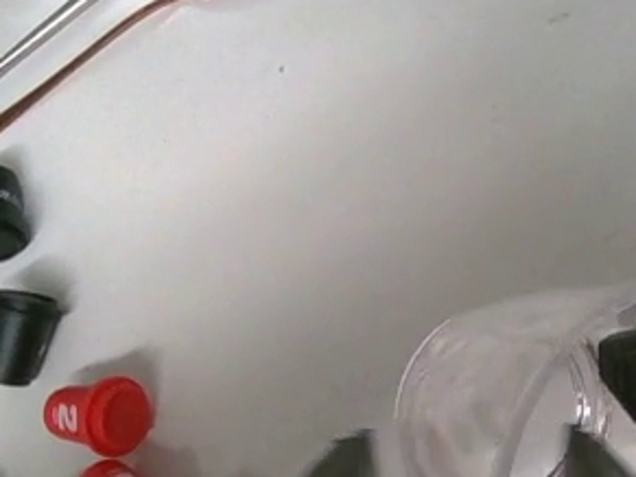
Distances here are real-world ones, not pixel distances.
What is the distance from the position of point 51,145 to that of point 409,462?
0.879 feet

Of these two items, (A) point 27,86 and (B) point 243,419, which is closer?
(B) point 243,419

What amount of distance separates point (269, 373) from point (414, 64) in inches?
6.14

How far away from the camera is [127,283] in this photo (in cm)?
43.6

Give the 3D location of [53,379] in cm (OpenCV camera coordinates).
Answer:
(-13.1, 7.1, 44.0)

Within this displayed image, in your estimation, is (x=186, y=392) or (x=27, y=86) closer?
(x=186, y=392)

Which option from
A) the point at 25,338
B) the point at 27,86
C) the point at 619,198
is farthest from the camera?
the point at 27,86

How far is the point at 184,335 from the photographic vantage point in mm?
413

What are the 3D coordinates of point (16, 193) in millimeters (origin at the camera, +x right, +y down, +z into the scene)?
(-157, -22, 473)

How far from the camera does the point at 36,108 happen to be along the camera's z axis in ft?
1.631

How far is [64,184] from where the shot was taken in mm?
473

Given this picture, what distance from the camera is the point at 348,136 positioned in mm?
405

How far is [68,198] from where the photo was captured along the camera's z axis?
469 millimetres

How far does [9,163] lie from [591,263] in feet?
1.058

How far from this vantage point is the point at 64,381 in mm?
437

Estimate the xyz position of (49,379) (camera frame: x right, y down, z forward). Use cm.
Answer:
(-13.4, 7.1, 44.1)

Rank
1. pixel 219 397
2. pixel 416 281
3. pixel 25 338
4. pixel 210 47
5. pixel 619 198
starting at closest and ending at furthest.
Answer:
1. pixel 619 198
2. pixel 416 281
3. pixel 219 397
4. pixel 25 338
5. pixel 210 47

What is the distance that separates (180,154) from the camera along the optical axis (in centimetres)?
44.5

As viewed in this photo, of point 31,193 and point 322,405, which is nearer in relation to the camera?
point 322,405

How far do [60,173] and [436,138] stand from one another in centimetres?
21.0

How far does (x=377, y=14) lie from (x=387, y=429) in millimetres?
197

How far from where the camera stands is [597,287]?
0.332 metres

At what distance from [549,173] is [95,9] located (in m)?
0.277
